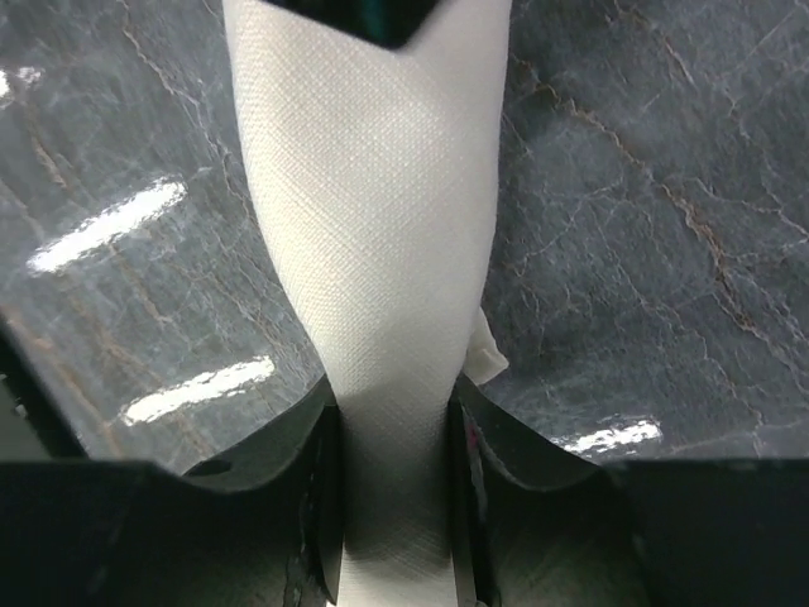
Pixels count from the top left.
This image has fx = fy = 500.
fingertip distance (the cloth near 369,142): 2.9 inches.
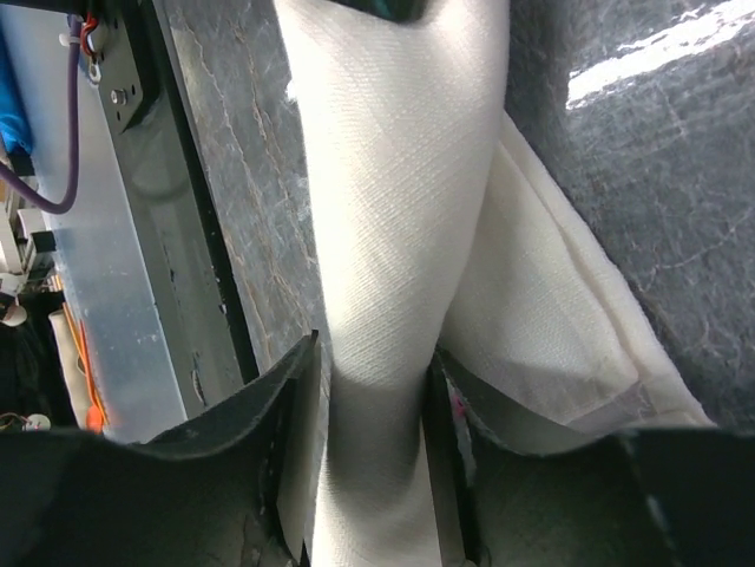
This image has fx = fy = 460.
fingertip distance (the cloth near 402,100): 3.1 inches.
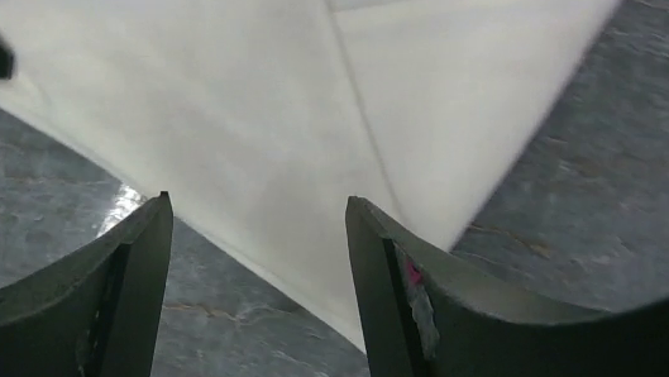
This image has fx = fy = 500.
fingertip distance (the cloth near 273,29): 4.6 inches.
